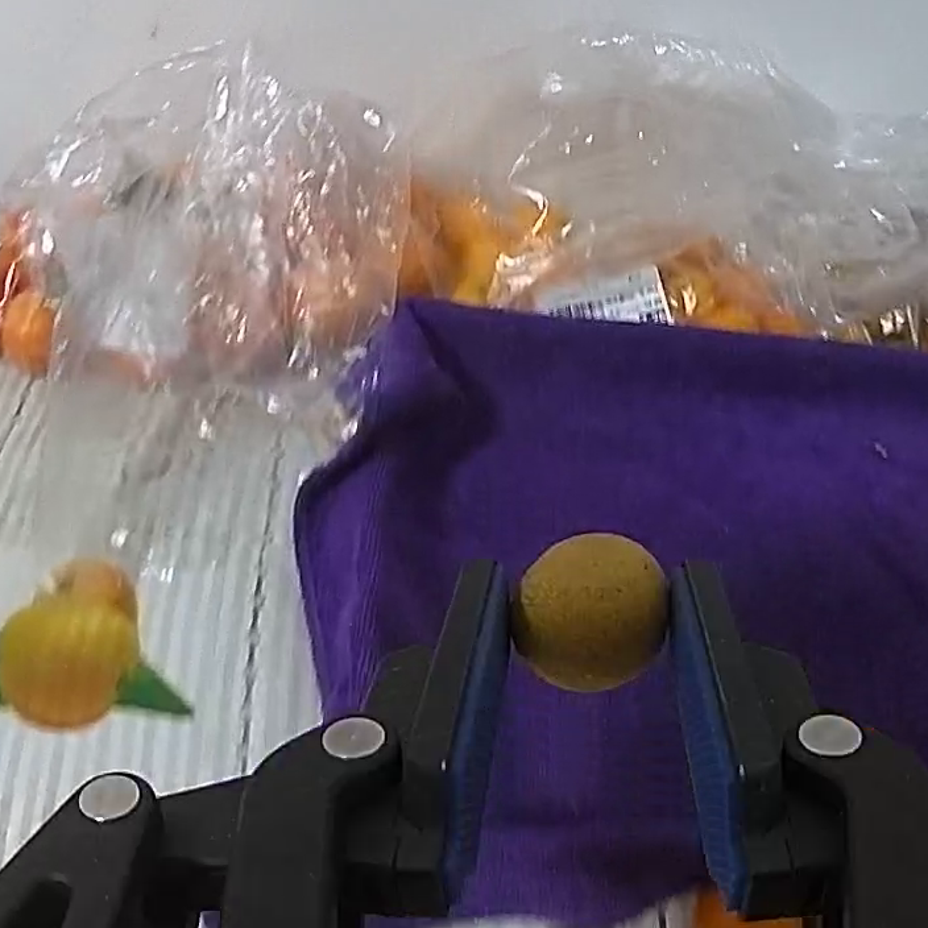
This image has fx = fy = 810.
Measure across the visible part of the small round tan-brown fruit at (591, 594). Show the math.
True size ≈ 2.5 cm
Edge pixels: (587, 693), (595, 532)
Size in pixels = √((595 − 587)² + (693 − 532)²) = 161 px
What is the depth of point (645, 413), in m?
0.343
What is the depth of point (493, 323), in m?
0.322
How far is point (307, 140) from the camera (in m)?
0.313
